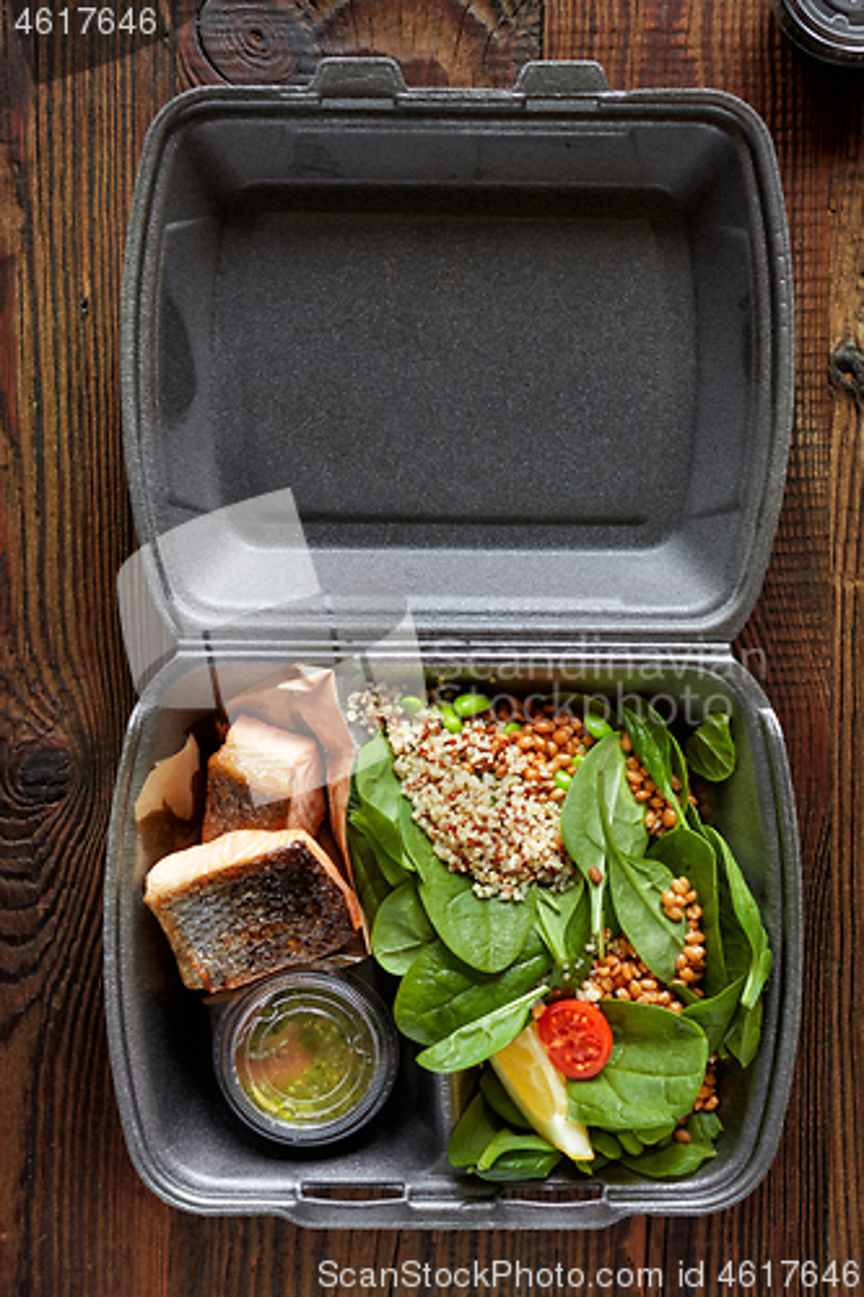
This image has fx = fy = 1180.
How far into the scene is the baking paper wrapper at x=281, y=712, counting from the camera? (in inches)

around 16.8in

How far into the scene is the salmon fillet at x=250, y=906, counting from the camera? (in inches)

around 16.1in

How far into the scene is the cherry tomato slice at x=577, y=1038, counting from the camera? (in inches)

around 15.7in

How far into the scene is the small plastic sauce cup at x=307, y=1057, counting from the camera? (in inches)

around 16.9in

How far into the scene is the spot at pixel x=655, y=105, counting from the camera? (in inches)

around 15.2in

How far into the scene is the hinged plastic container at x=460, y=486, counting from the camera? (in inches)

around 16.6in

